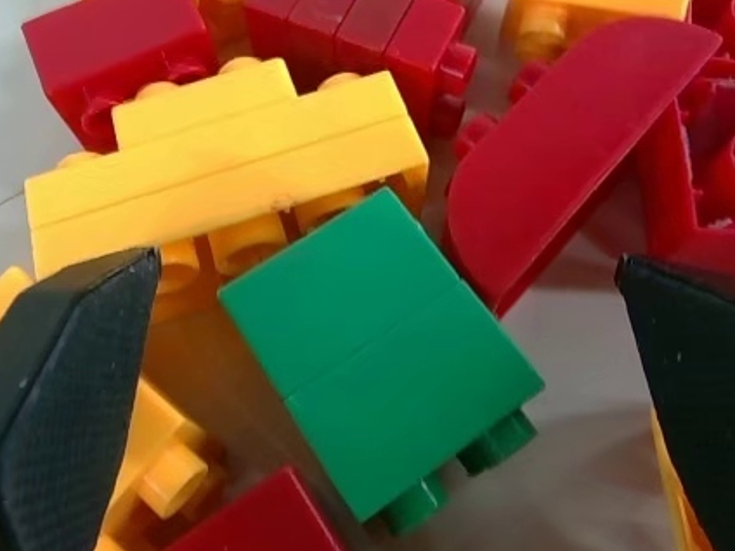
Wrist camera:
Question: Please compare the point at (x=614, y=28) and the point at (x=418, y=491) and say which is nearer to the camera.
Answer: point at (x=418, y=491)

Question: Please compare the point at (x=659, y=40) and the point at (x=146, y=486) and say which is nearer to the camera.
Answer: point at (x=146, y=486)

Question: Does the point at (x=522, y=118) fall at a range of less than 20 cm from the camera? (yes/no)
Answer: Yes.

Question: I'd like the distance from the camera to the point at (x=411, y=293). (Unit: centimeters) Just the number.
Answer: 10.2

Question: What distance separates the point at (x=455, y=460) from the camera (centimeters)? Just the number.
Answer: 11.7

